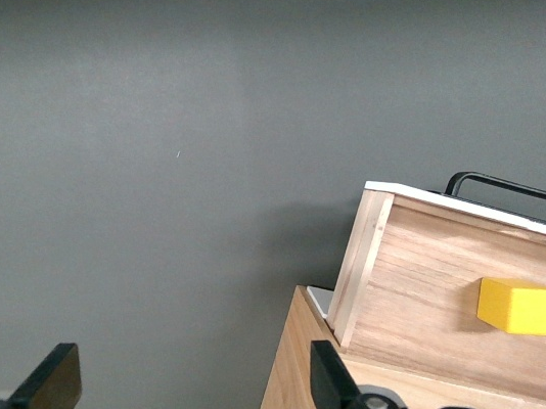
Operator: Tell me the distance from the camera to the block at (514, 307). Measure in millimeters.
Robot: I'd say 394 millimeters.
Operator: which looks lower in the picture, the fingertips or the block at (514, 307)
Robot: In the picture, the fingertips appear lower than the block at (514, 307).
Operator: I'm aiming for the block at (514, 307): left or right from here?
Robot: Looks like right.
